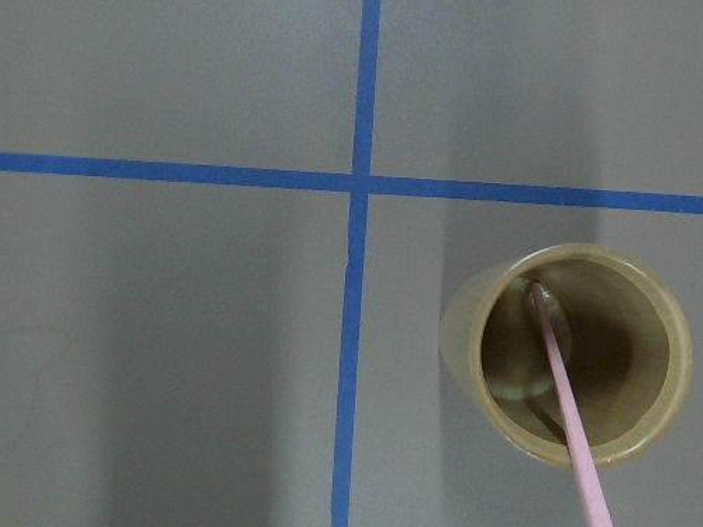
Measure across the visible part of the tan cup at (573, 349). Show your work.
True size: about 7.9 cm
Edges: (492, 420), (657, 278)
Size in pixels = sqrt((657 - 492)^2 + (420 - 278)^2) = 218 px
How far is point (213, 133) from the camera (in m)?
0.357
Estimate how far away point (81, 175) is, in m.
0.353
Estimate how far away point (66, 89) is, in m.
0.353
